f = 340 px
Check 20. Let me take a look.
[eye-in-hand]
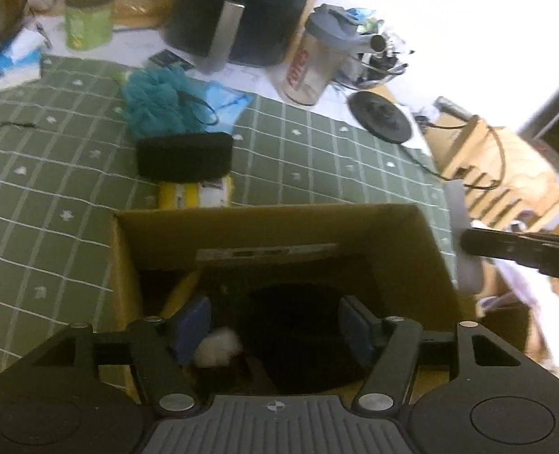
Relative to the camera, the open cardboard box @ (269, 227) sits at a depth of 26.0 centimeters.
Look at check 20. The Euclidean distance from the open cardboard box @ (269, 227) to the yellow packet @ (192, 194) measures 14.5 centimeters.
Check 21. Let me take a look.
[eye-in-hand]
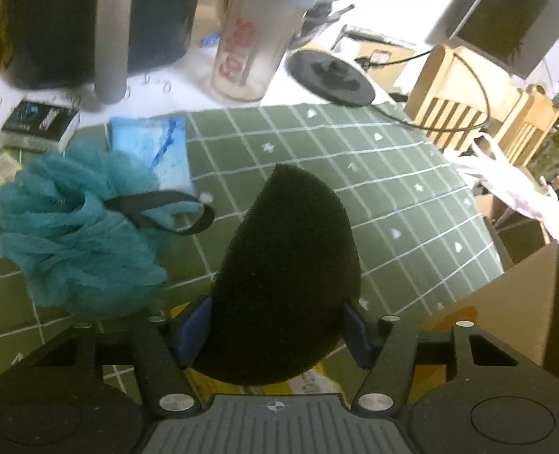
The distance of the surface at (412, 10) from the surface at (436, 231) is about 87.9 centimeters.
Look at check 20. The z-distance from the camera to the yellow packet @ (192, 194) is 36.7 centimeters.
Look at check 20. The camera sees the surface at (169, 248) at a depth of 25.1 centimeters.
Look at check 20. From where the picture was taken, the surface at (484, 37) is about 76.4 centimeters away.
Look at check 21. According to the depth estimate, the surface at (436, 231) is 39.7 centimeters from the camera.
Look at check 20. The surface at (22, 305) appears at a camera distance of 27.3 centimeters.
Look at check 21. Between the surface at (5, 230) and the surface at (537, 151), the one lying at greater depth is the surface at (537, 151).
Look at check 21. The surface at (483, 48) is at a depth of 101.2 centimeters.
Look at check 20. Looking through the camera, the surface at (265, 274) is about 35.4 centimeters away.
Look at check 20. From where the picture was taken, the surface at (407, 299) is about 30.6 centimeters away.
